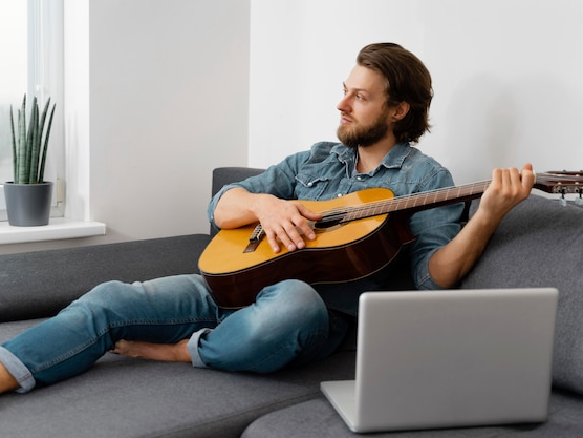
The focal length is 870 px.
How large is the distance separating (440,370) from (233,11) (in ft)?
7.85

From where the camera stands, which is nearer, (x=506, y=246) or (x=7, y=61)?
(x=506, y=246)

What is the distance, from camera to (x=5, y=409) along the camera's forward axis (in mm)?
1817

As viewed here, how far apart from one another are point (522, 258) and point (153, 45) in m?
1.97

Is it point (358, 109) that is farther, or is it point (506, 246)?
point (358, 109)

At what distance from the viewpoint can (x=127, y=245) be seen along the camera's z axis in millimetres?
2942

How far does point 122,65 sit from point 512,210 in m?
1.81

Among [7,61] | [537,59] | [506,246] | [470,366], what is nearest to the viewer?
[470,366]

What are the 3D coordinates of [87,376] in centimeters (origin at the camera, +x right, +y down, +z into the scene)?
(-47, 36, 202)

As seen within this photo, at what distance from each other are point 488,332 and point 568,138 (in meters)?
1.01

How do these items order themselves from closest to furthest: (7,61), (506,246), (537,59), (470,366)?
1. (470,366)
2. (506,246)
3. (537,59)
4. (7,61)

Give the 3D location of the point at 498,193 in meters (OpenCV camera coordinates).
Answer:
(0.47, -0.06, 1.98)

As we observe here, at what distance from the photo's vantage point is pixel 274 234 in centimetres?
221

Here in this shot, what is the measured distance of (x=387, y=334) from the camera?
1604 mm

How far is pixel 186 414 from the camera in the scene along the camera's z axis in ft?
5.91

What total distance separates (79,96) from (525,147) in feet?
5.66

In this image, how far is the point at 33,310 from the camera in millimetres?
2480

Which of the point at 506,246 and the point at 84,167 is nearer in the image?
the point at 506,246

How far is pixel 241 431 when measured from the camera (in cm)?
183

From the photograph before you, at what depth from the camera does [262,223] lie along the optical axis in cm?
226

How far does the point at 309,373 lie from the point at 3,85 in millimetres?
1903

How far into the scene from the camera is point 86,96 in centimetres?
333

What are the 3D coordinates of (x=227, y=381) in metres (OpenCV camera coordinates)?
(-0.15, 0.37, 2.00)
